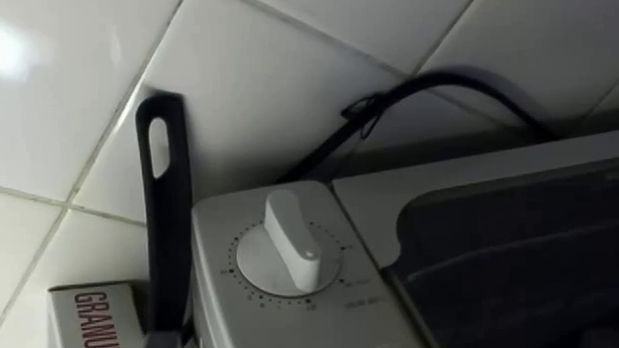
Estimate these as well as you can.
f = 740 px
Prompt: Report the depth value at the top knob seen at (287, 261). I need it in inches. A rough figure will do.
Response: Roughly 11 inches

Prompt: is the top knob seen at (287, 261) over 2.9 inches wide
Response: No

